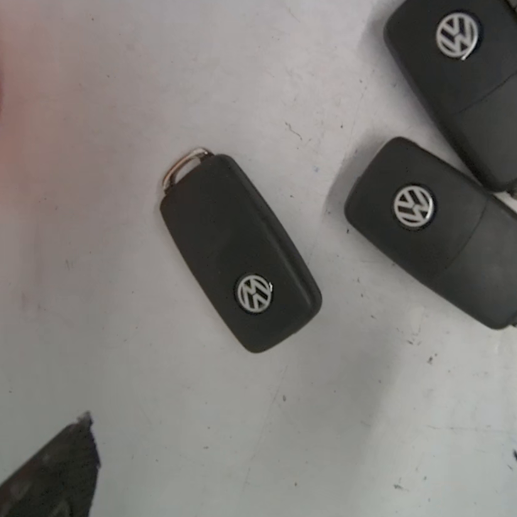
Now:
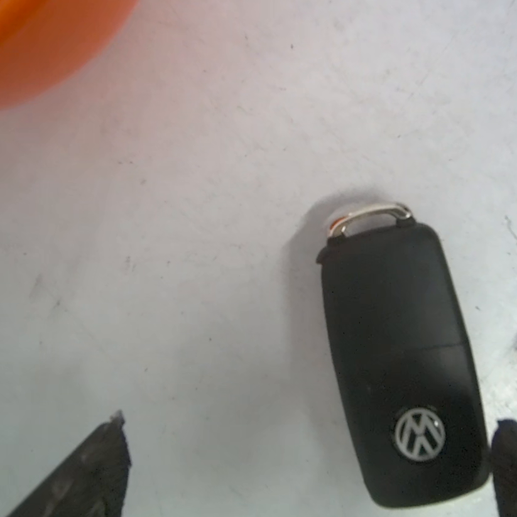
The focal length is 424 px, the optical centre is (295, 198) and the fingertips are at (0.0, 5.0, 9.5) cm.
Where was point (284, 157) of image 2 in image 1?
[131, 151]
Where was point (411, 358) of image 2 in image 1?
[231, 245]
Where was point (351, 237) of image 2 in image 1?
[177, 183]
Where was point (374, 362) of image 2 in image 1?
[209, 256]
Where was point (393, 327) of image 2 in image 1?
[214, 230]
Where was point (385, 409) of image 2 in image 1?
[227, 285]
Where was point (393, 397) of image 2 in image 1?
[228, 275]
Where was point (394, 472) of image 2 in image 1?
[250, 325]
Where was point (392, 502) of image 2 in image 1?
[259, 347]
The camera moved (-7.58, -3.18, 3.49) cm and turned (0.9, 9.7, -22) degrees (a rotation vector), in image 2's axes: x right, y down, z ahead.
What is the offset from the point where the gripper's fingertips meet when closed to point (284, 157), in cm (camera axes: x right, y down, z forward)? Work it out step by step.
Same point in image 1: (131, 151)
Lens distortion: small
Without the rotation = (131, 151) rotated by (-0.9, -9.7, 22) degrees = (76, 77)
Parallax in x = 76 - 284 = -208 px
Pixels from centre = 76 - 295 = -219 px
Depth = (focal length × move right - pixels from centre × move ahead) / parallax = (424 × (-7.58) - (-219) × 3.49) / (-208) = (-3213.92 - (-764.31)) / (-208) = -2449.61 / (-208) = 11.8 cm
Right of the camera = (x - centre x) × depth / focal length = (284 - 295) × 11.8 / 424 = -0.3 cm
Down from the camera = (y - centre y) × depth / focal length = (157 - 198) × 11.8 / 424 = -1.1 cm
From the fingertips = (right, down, depth) - fingertips = (-0.3, -1.1, 11.8) - (0.0, 5.0, 9.5) = (-0.3, -6.1, 2.3) cm
Between the fingers? no
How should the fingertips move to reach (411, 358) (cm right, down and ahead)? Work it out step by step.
Same point in image 1: (231, 245)
Lens distortion: small
Without the rotation = (231, 245) rotated by (-0.9, -9.7, 22) degrees = (141, 211)
Parallax in x = 141 - 411 = -270 px
Pixels from centre = 141 - 295 = -154 px
Depth = (focal length × move right - pixels from centre × move ahead) / parallax = (424 × (-7.58) - (-154) × 3.49) / (-270) = (-3213.92 - (-537.46)) / (-270) = -2676.46 / (-270) = 9.9 cm
Right of the camera ≈ 2.7 cm
Down from the camera ≈ 3.5 cm
From the fingertips = (right, down, depth) - fingertips = (2.7, 3.5, 9.9) - (0.0, 5.0, 9.5) = (2.7, -1.5, 0.4) cm
Between the fingers? maybe
